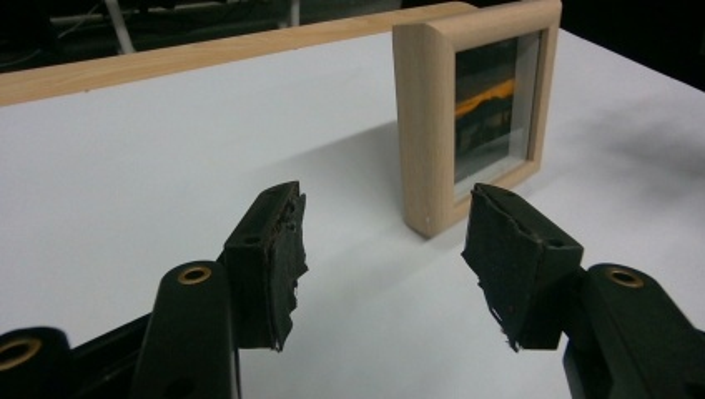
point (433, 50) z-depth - 0.180 m.
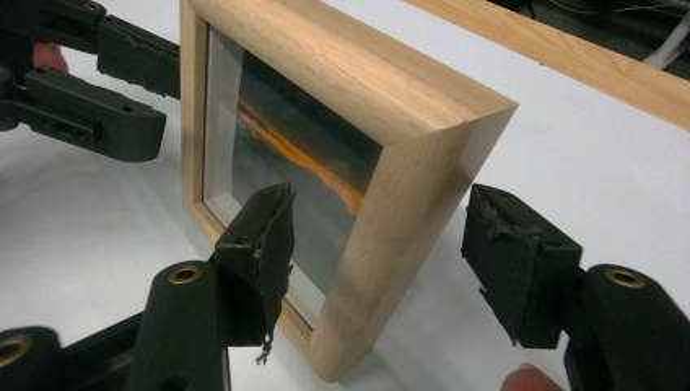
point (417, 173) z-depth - 0.072 m.
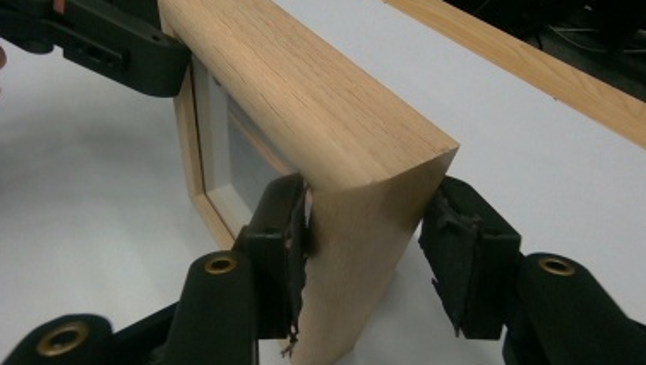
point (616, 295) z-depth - 0.187 m.
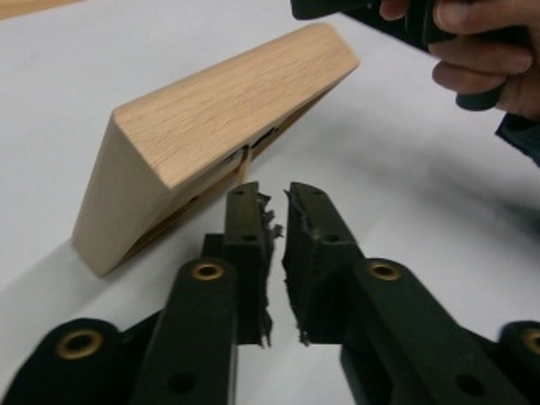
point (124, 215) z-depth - 0.128 m.
